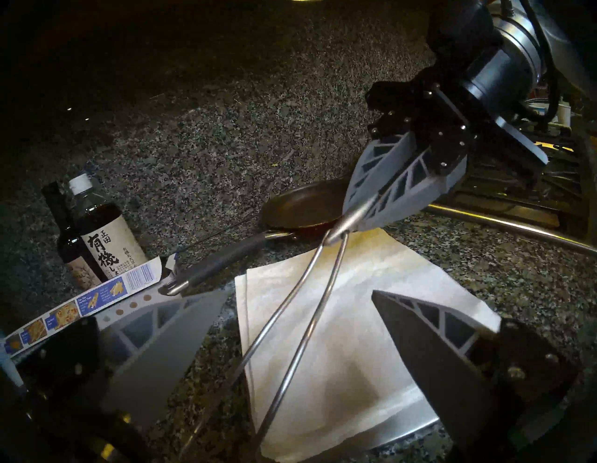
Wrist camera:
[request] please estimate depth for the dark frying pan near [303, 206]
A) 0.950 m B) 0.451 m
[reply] B
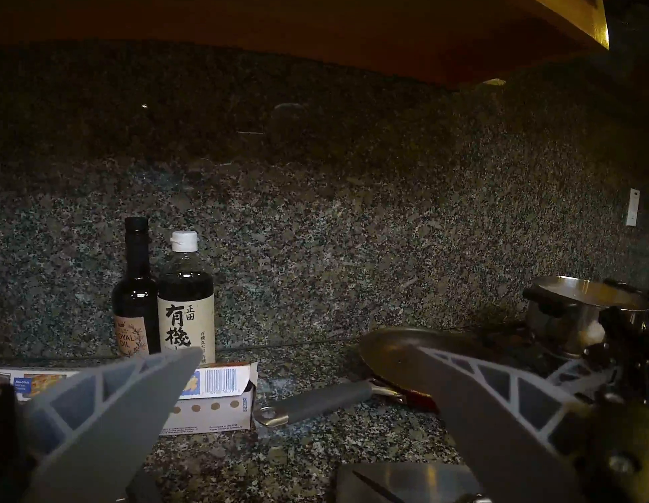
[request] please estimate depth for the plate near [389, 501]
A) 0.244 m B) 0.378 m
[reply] A
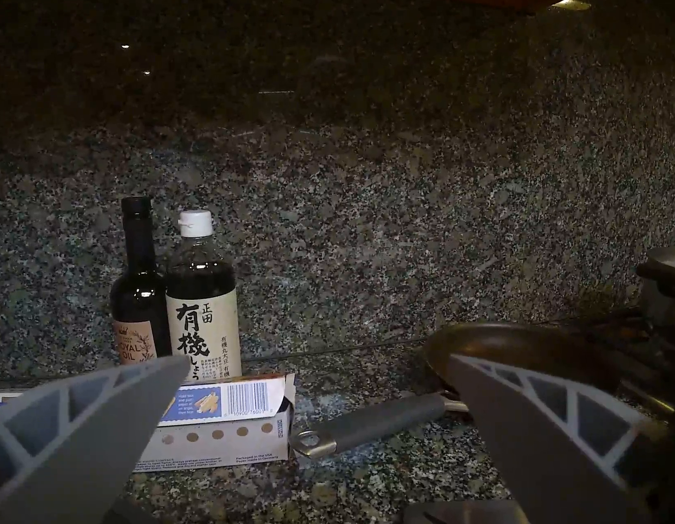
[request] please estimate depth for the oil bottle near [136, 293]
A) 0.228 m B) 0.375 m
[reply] B
